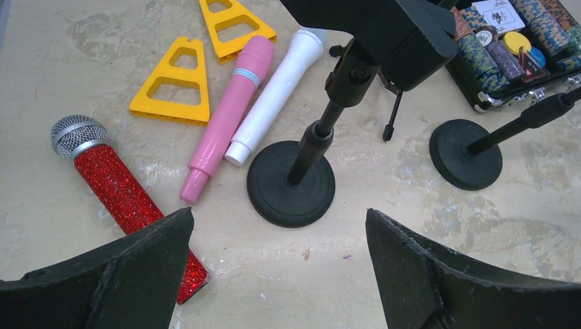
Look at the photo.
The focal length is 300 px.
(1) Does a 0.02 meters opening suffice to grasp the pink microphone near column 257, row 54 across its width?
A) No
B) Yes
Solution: A) No
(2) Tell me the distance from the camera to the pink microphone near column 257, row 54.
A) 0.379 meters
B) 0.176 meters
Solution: A) 0.379 meters
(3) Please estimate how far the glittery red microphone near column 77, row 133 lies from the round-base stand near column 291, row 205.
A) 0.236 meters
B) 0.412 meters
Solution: A) 0.236 meters
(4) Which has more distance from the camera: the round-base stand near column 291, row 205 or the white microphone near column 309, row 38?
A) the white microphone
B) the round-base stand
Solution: A) the white microphone
